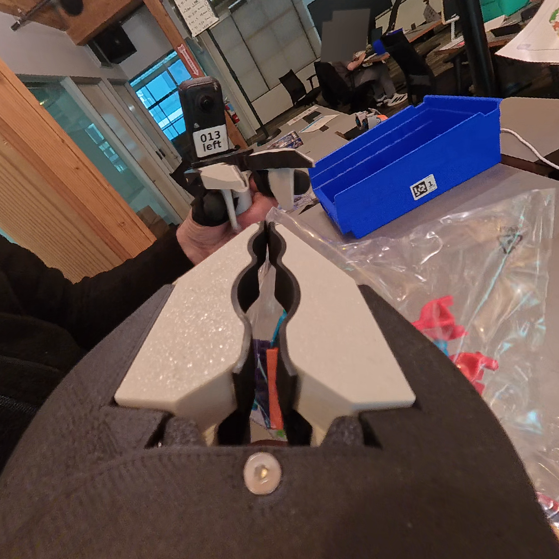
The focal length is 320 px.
- pixel (377, 162) distance to camera: 0.69m
- distance from camera to pixel (349, 105): 4.28m
- depth at pixel (550, 90): 2.41m
